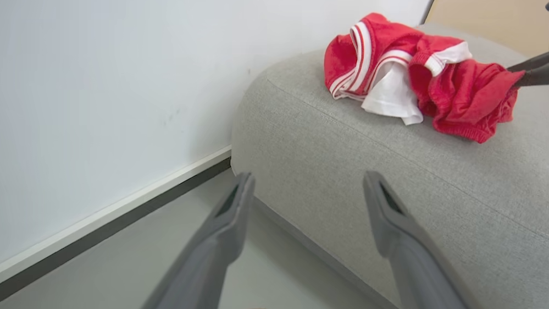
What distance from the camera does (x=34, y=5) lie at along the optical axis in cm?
30.0

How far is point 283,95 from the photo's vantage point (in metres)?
0.421

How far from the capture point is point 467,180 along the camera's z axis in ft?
0.983

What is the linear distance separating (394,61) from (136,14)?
0.354 metres

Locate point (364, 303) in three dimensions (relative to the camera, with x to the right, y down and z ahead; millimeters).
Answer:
(171, 288, 490)

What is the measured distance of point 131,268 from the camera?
500 millimetres

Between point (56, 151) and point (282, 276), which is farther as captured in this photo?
point (282, 276)

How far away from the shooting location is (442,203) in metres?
0.303

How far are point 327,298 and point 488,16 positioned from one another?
1.378 metres

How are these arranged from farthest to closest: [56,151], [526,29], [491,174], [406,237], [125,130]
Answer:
1. [526,29]
2. [125,130]
3. [56,151]
4. [491,174]
5. [406,237]

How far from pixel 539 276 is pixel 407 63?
292 millimetres

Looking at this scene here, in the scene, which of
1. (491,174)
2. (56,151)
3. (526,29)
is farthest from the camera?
(526,29)

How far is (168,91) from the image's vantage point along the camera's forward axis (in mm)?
486

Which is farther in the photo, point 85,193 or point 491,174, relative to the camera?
point 85,193

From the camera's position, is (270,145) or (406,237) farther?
(270,145)

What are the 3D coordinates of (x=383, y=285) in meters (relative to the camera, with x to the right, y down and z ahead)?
(0.167, 0.203, 0.391)

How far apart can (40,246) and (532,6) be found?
1.718m

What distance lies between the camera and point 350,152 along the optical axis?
0.360 m

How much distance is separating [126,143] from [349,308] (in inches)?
19.66

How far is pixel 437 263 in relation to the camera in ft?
0.205

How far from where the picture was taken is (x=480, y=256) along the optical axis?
283mm

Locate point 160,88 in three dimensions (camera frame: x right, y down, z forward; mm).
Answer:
(-192, -111, 470)

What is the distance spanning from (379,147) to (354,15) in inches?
25.17
